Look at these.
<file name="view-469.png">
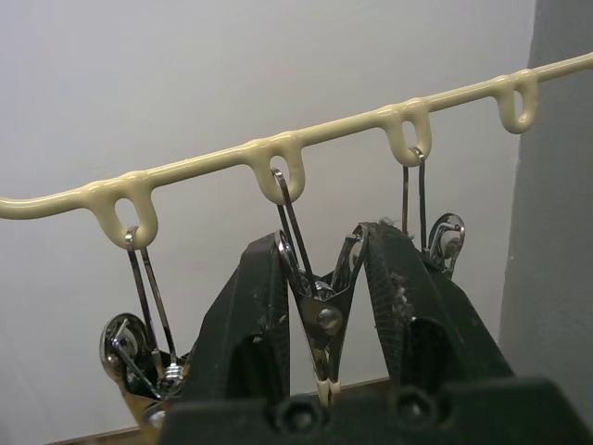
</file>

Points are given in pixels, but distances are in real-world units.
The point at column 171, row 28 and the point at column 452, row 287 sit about 28.2 in from each other.
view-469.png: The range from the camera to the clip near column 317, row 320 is 3.8 in.
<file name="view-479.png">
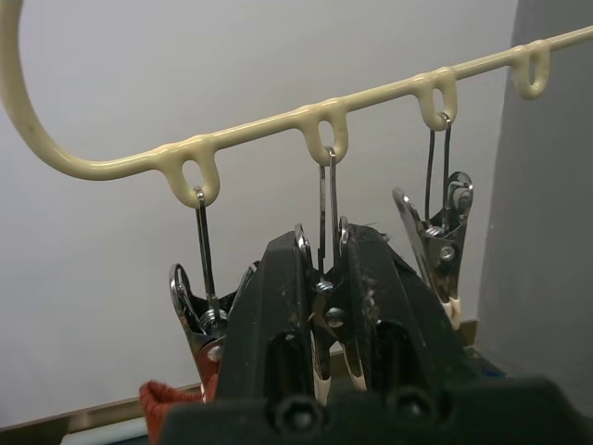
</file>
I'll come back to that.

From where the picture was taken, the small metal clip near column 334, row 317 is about 3.6 in away.
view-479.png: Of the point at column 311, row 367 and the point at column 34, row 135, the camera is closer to the point at column 311, row 367.
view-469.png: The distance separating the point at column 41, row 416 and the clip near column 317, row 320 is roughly 41.2 in.
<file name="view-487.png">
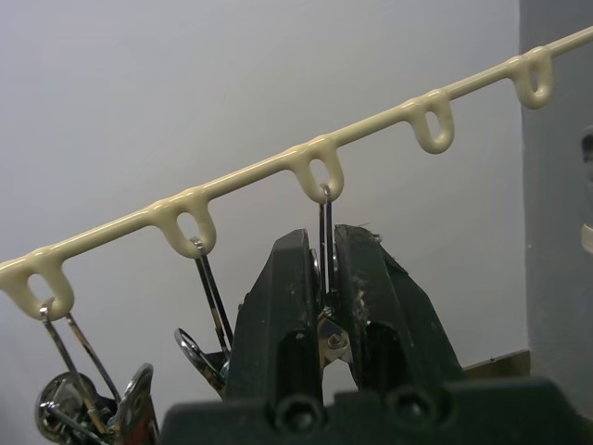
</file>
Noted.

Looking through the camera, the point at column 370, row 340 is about 2.6 in away.
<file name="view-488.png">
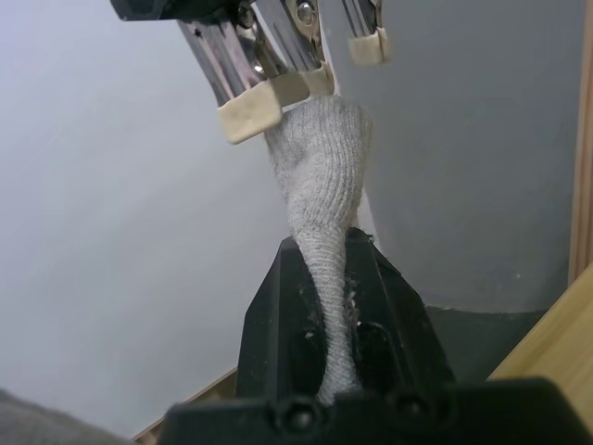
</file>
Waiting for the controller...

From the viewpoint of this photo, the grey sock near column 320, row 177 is 3.5 in away.
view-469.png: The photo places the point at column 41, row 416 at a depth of 32.4 in.
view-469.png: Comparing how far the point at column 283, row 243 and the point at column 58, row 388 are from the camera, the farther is the point at column 58, row 388.
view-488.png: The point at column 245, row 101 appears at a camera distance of 4.0 in.
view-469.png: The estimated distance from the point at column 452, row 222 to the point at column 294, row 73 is 21.6 in.
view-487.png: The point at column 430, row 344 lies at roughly 2.6 in from the camera.
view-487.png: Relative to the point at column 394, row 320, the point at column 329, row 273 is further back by 0.9 in.
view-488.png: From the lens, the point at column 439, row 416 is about 2.0 in away.
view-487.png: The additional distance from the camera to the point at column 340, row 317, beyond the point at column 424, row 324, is 0.8 in.
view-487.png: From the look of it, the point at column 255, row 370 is 2.5 in from the camera.
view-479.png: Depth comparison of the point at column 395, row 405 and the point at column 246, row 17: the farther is the point at column 246, row 17.
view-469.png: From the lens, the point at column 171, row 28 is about 25.0 in away.
